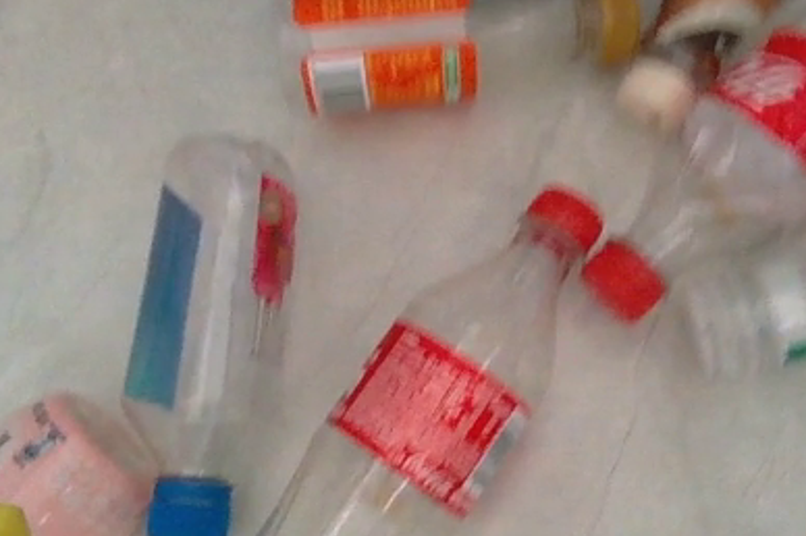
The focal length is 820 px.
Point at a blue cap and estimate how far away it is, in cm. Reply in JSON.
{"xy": [190, 505], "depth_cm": 29.9}
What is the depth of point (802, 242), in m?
0.315
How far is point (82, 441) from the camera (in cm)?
29.9
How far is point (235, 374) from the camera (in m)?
0.316
